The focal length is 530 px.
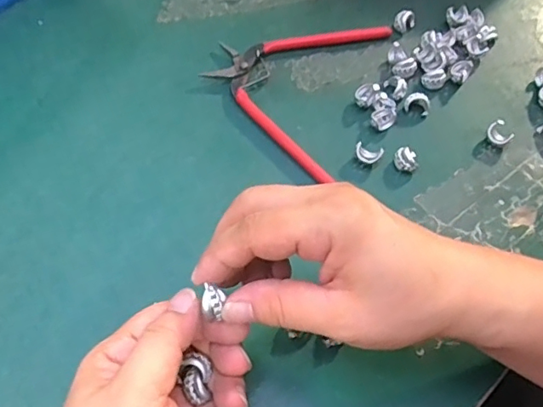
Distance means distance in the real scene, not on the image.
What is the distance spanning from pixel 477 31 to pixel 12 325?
381mm

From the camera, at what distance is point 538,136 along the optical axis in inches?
14.53

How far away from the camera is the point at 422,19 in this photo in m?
0.42

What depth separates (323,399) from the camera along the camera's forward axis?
0.28 m

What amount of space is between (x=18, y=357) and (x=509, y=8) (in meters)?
0.43

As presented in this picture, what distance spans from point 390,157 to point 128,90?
0.634ft

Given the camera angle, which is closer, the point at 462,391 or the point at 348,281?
the point at 348,281

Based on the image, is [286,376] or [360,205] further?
[286,376]

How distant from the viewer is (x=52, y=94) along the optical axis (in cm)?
38.2

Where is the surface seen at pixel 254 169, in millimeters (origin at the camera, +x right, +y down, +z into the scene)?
(-11, -23, 355)

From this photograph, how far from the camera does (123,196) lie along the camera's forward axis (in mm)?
343

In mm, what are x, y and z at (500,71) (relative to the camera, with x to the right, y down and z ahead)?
(174, -100, 398)

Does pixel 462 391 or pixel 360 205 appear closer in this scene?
pixel 360 205

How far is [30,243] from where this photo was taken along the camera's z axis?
32.6 centimetres

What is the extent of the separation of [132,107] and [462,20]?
0.26 metres

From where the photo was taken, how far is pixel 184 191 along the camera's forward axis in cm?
34.8

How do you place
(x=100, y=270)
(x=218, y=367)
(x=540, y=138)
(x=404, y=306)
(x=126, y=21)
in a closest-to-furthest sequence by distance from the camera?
(x=404, y=306) < (x=218, y=367) < (x=100, y=270) < (x=540, y=138) < (x=126, y=21)

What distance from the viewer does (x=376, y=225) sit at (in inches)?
8.33

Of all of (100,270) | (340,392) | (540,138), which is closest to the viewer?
(340,392)

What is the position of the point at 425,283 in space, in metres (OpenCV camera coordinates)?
(0.062, 0.032, 0.212)

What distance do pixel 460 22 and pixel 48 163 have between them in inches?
12.72

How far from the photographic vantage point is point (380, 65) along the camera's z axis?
1.310 feet

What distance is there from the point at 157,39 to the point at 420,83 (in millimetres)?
204
